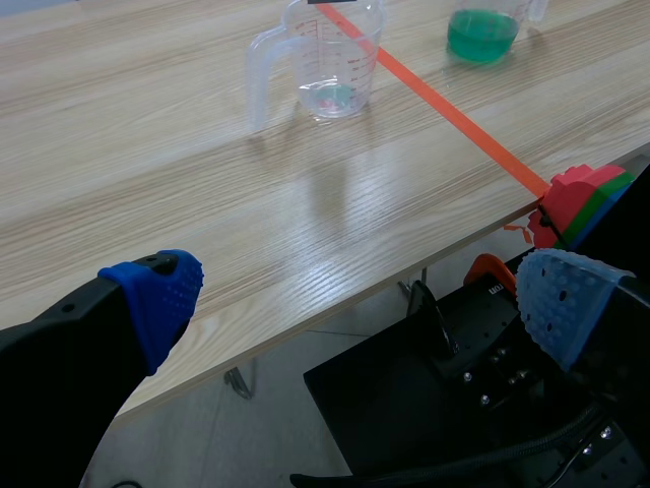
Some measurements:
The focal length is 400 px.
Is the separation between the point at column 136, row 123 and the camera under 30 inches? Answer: yes
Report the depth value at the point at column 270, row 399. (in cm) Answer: 92.5 centimeters
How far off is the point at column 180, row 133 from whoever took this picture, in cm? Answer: 39.4 centimeters
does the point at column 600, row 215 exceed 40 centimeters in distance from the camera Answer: no
